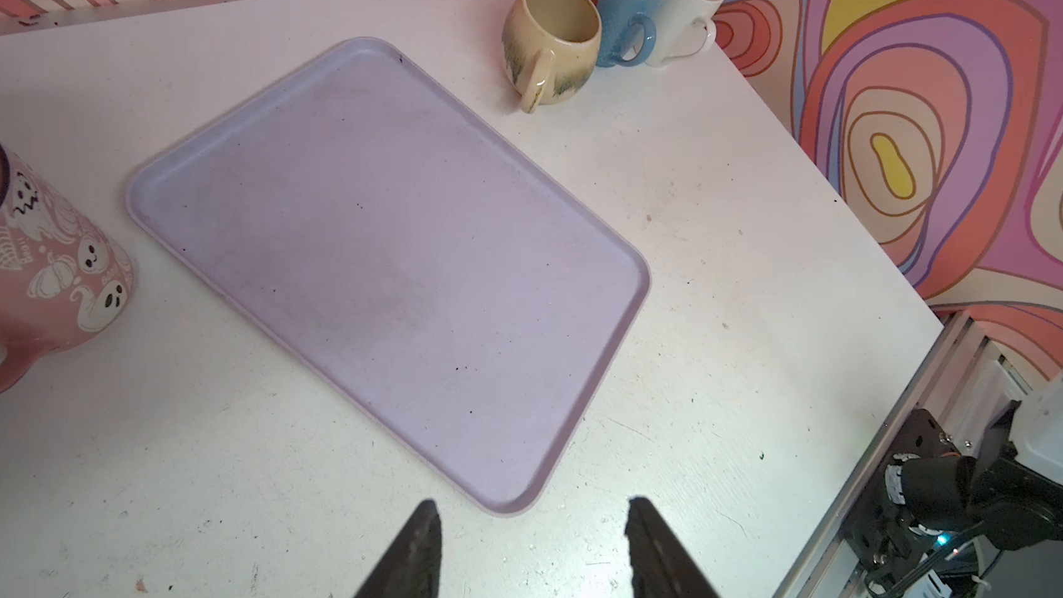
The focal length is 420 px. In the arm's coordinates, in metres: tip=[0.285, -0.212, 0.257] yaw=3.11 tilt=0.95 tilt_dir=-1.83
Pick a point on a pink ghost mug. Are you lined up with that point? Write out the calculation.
Pink ghost mug: pixel (59, 262)
Where the gripper would land, going straight down: (429, 512)
Offset right in the image ≈ -0.218 m
Offset up in the image ≈ 0.118 m
Image right, in the arm's axes = (cos(yaw), sin(yaw)) = (cos(3.11), sin(3.11)) = (-1.000, 0.032)
Image up, in the arm's axes = (-sin(yaw), cos(yaw)) = (-0.032, -1.000)
Move = offset right × image right + offset up × image up = -0.218 × (-1.000, 0.032) + 0.118 × (-0.032, -1.000) = (0.214, -0.125) m
Target = tip + move = (0.285, -0.212) + (0.214, -0.125) = (0.499, -0.337) m
Distance to move = √(0.214² + (-0.125)²) = 0.248 m
Lined up (within 0.02 m)? 0.248 ≥ 0.02, so no
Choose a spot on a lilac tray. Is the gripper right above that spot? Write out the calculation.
Lilac tray: pixel (385, 243)
Where the gripper would land, going straight down: (429, 512)
Offset right in the image ≈ -0.057 m
Offset up in the image ≈ 0.195 m
Image right, in the arm's axes = (cos(yaw), sin(yaw)) = (cos(3.11), sin(3.11)) = (-1.000, 0.032)
Image up, in the arm's axes = (-sin(yaw), cos(yaw)) = (-0.032, -1.000)
Move = offset right × image right + offset up × image up = -0.057 × (-1.000, 0.032) + 0.195 × (-0.032, -1.000) = (0.051, -0.197) m
Target = tip + move = (0.285, -0.212) + (0.051, -0.197) = (0.336, -0.409) m
Distance to move = √(0.051² + (-0.197)²) = 0.203 m
Lined up (within 0.02 m)? 0.203 ≥ 0.02, so no
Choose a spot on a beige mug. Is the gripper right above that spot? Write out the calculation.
Beige mug: pixel (555, 40)
Where the gripper would land, going straight down: (429, 512)
Offset right in the image ≈ 0.069 m
Offset up in the image ≈ 0.371 m
Image right, in the arm's axes = (cos(yaw), sin(yaw)) = (cos(3.11), sin(3.11)) = (-1.000, 0.032)
Image up, in the arm's axes = (-sin(yaw), cos(yaw)) = (-0.032, -1.000)
Move = offset right × image right + offset up × image up = 0.069 × (-1.000, 0.032) + 0.371 × (-0.032, -1.000) = (-0.081, -0.369) m
Target = tip + move = (0.285, -0.212) + (-0.081, -0.369) = (0.204, -0.581) m
Distance to move = √((-0.081)² + (-0.369)²) = 0.378 m
Lined up (within 0.02 m)? 0.378 ≥ 0.02, so no
